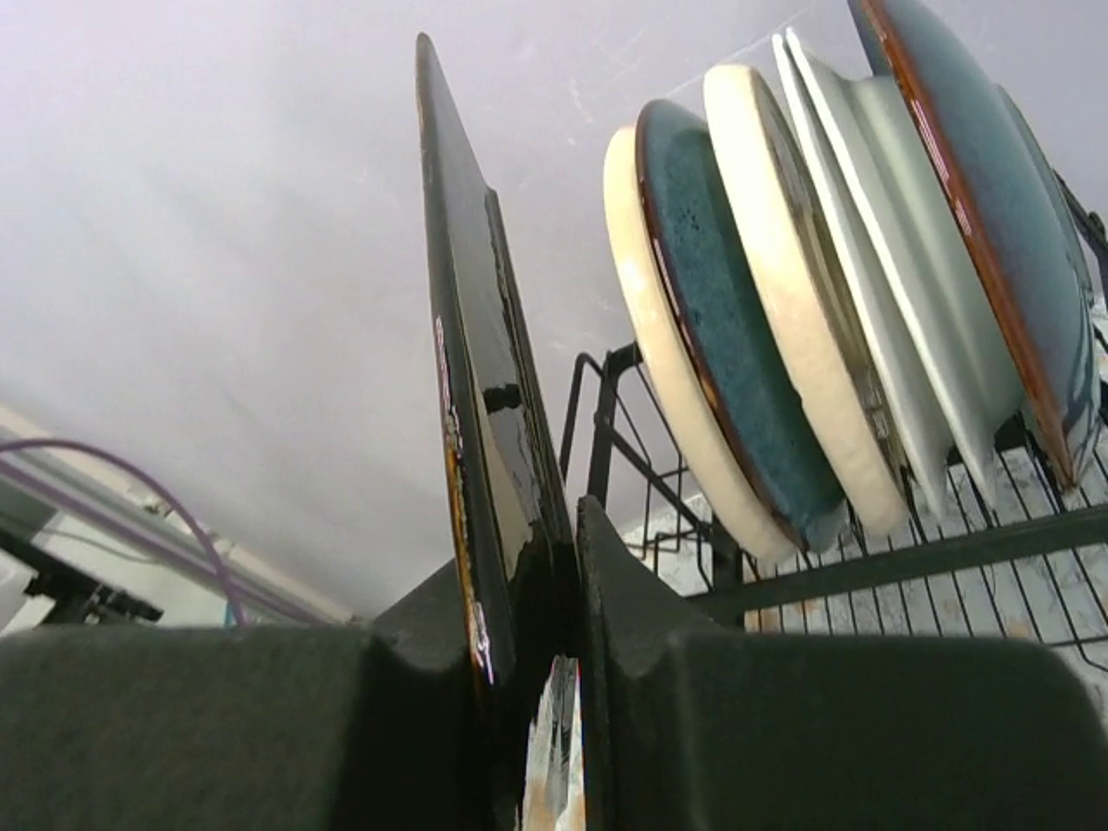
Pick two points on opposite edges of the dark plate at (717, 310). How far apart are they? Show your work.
Physical size ≈ 18.2 cm
Opposite edges: (647, 105), (810, 545)
Size in pixels = sqrt((810 - 647)^2 + (545 - 105)^2) = 469 px
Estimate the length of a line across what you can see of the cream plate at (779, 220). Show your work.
Physical size ≈ 17.9 cm
Opposite edges: (725, 65), (886, 532)
Size in pixels = sqrt((886 - 725)^2 + (532 - 65)^2) = 494 px
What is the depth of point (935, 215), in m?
0.197
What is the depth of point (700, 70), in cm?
47.0
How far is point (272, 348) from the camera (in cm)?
62.1
